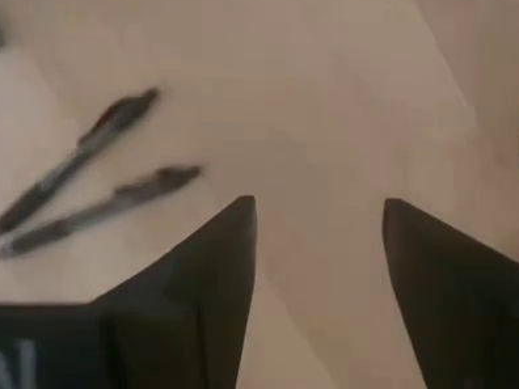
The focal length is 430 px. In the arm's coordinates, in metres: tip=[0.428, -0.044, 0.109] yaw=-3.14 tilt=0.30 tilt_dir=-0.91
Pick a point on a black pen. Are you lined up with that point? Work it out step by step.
Black pen: at (171, 178)
Going straight down, the gripper lands at: (346, 161)
Gap right in the image ≈ -0.097 m
Gap up in the image ≈ -0.012 m
Image right, in the arm's axes = (cos(yaw), sin(yaw)) = (cos(-3.14), sin(-3.14)) = (-1.000, -0.002)
Image up, in the arm's axes = (-sin(yaw), cos(yaw)) = (0.002, -1.000)
Move = gap right × image right + gap up × image up = -0.097 × (-1.000, -0.002) + (-0.012) × (0.002, -1.000) = (0.097, 0.012) m
Goal = tip + move = (0.428, -0.044) + (0.097, 0.012) = (0.525, -0.032) m
Length of the move = √(0.097² + 0.012²) = 0.098 m
Lined up (within 0.02 m)? 0.098 ≥ 0.02, so no
